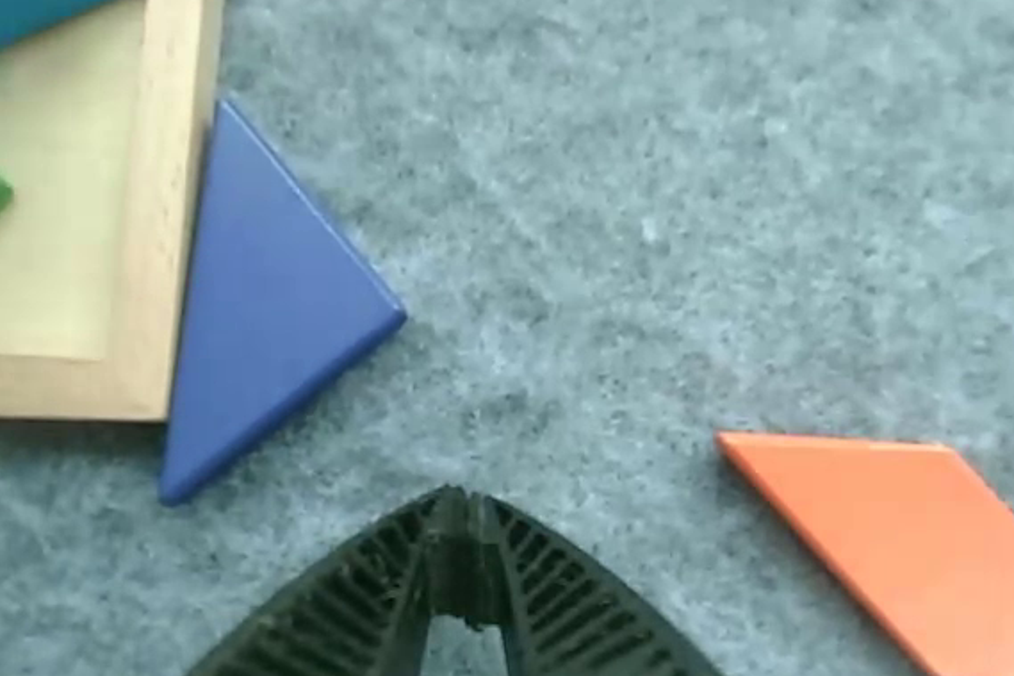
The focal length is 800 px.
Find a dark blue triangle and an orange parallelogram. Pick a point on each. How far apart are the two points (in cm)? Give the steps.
Dark blue triangle: pixel (259, 313), depth: about 12.6 cm
Orange parallelogram: pixel (918, 546), depth: about 12.4 cm
Gap in the image plane: about 10.8 cm
Depth gap = 12.6 - 12.4 = 0.2 cm
Total distance = sqrt(gap in the image plane^2 + depth gap^2) = sqrt(10.8^2 + 0.2^2) = 10.8 cm
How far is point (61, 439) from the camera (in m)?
0.132
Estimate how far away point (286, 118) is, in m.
0.140
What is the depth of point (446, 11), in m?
0.143
